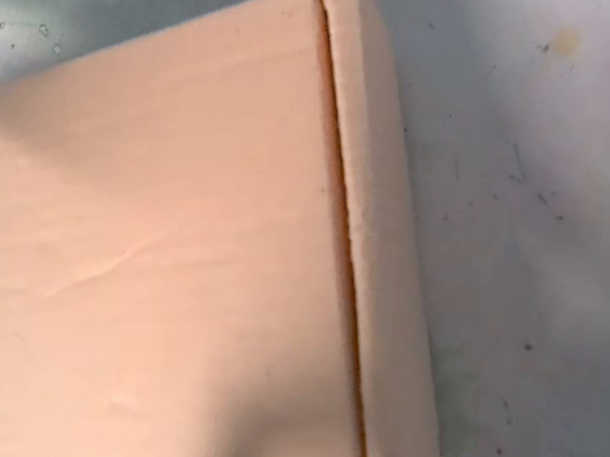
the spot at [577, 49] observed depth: 0.13 m
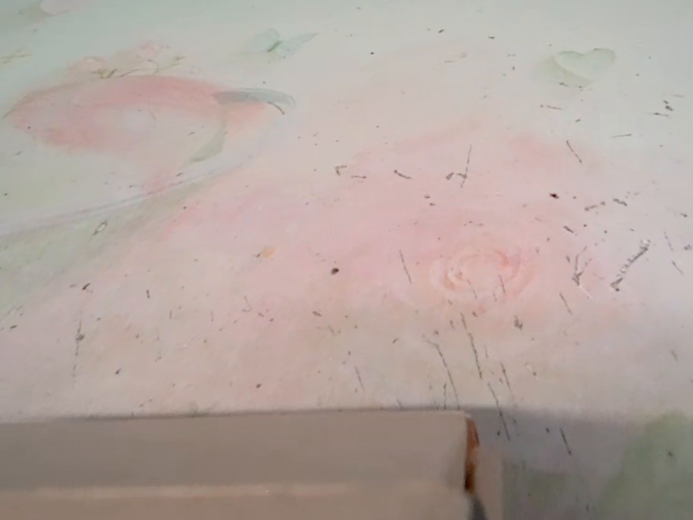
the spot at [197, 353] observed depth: 0.24 m
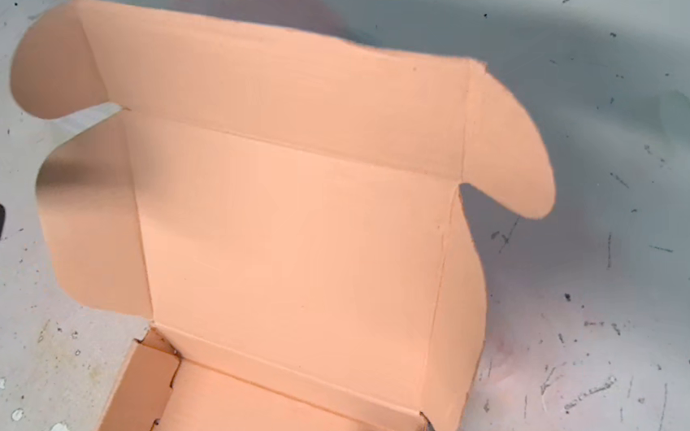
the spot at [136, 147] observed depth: 0.23 m
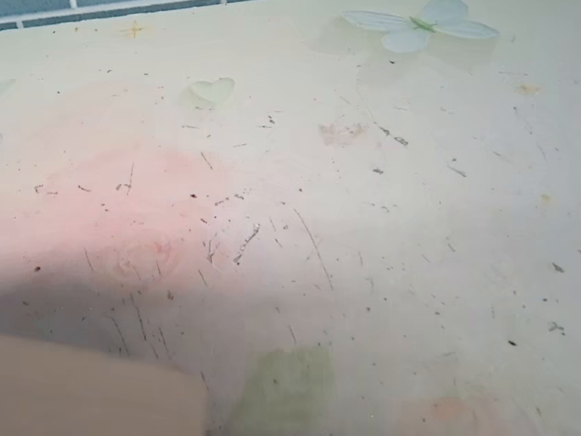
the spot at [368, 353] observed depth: 0.22 m
